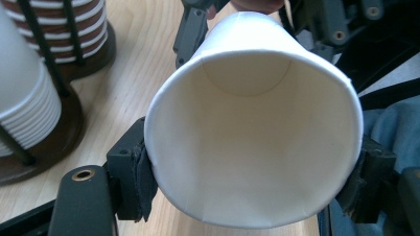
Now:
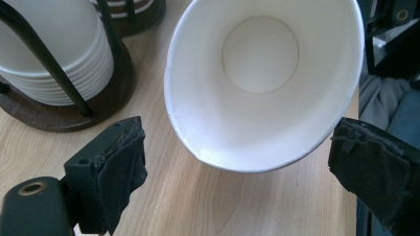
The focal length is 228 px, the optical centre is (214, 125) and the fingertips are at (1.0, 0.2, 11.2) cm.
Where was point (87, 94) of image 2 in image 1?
[29, 141]
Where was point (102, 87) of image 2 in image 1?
[47, 132]
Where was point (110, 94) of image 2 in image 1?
[56, 140]
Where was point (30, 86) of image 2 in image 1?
out of view
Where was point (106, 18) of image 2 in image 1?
[50, 63]
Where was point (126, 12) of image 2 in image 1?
[74, 56]
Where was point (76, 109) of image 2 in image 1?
[15, 159]
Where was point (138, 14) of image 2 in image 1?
[87, 57]
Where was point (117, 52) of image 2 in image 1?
[64, 96]
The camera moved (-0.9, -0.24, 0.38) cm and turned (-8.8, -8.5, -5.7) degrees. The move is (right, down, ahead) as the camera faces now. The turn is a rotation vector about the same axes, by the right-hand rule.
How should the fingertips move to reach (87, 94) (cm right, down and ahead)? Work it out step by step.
Same point in image 1: (29, 141)
Lens distortion: small
With the camera's turn undone = (29, 141) rotated by (8.8, 8.5, 5.7) degrees = (79, 91)
Shift in x = 79 - 87 = -8 px, too small to triangulate
Estimated depth ~ 17.7 cm
Right of the camera = (x - centre x) * depth / focal length = (87 - 214) * 17.7 / 228 = -9.9 cm
Down from the camera = (y - centre y) * depth / focal length = (94 - 125) * 17.7 / 228 = -2.4 cm
Offset = (right, down, depth) - fingertips = (-9.9, -2.4, 17.7) - (1.0, 0.2, 11.2) = (-10.9, -2.6, 6.5) cm
Between the fingers? no
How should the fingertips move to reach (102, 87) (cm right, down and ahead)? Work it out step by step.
Same point in image 1: (47, 132)
Lens distortion: small
With the camera's turn undone = (47, 132) rotated by (8.8, 8.5, 5.7) degrees = (94, 84)
Shift in x = 94 - 102 = -8 px, too small to triangulate
Estimated depth ~ 18.9 cm
Right of the camera = (x - centre x) * depth / focal length = (102 - 214) * 18.9 / 228 = -9.3 cm
Down from the camera = (y - centre y) * depth / focal length = (87 - 125) * 18.9 / 228 = -3.1 cm
Offset = (right, down, depth) - fingertips = (-9.3, -3.1, 18.9) - (1.0, 0.2, 11.2) = (-10.3, -3.3, 7.7) cm
Between the fingers? no
